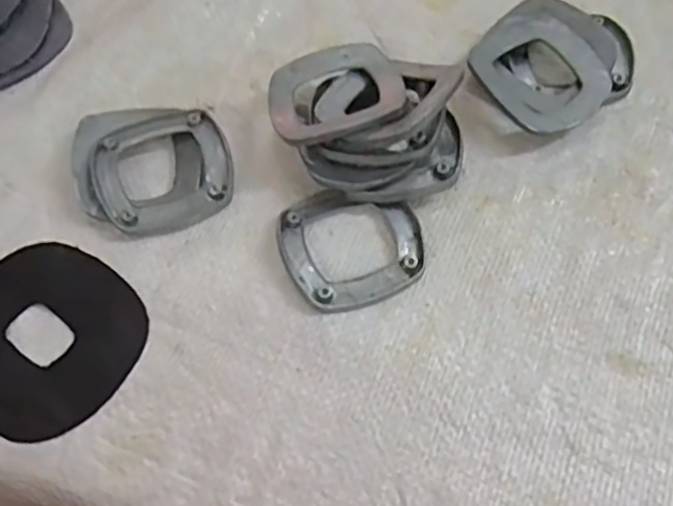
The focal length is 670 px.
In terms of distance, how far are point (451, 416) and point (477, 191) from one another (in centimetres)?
10.6

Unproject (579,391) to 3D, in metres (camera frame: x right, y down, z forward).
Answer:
(0.099, 0.056, 0.271)

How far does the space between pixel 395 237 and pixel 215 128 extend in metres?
0.100

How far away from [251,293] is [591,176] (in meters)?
0.168

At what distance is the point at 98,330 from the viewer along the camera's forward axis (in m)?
0.280

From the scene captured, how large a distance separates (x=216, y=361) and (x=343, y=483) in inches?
2.83

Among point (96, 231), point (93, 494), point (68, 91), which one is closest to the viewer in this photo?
point (93, 494)

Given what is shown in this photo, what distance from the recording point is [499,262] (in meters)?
0.296

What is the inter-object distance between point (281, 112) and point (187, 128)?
0.046 metres

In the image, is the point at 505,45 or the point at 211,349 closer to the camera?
the point at 211,349

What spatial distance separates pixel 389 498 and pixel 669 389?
0.399 feet

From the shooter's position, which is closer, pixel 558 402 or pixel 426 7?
pixel 558 402

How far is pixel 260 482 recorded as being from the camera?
0.257m

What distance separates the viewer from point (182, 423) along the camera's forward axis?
266mm

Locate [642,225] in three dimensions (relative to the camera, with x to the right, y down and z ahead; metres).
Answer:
(0.139, -0.012, 0.303)

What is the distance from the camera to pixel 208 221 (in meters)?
0.306

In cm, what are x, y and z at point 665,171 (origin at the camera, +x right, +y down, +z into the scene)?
(15.6, -3.8, 31.6)

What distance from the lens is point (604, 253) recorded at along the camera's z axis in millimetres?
296

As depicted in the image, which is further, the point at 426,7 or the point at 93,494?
the point at 426,7

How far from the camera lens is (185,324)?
286 mm

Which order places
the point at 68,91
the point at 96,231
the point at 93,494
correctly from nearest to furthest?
the point at 93,494
the point at 96,231
the point at 68,91

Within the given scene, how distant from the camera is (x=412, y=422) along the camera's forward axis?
0.266 m

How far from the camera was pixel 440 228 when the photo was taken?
30.3 cm
